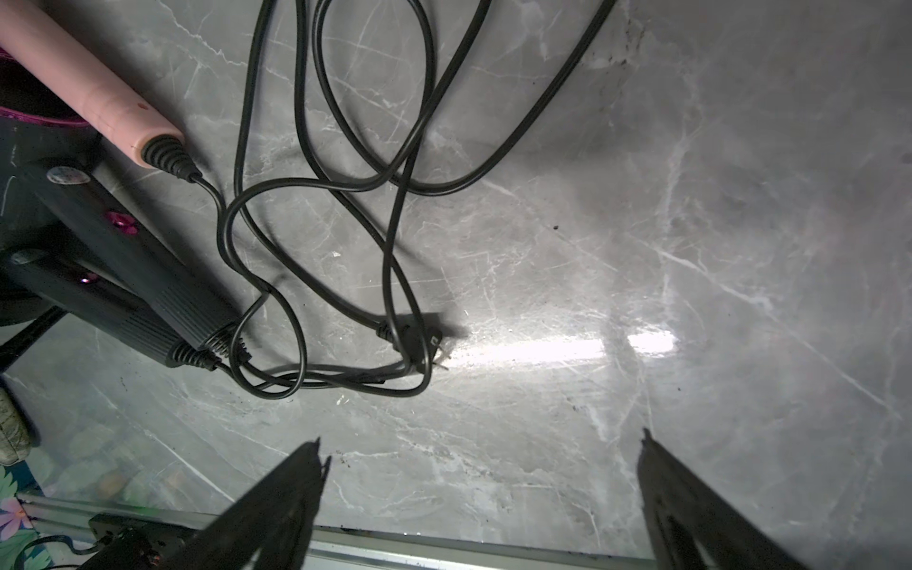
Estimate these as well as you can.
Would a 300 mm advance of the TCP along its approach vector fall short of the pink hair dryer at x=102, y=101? no
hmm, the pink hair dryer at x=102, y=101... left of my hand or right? left
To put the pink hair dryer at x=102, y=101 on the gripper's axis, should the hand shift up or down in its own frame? up
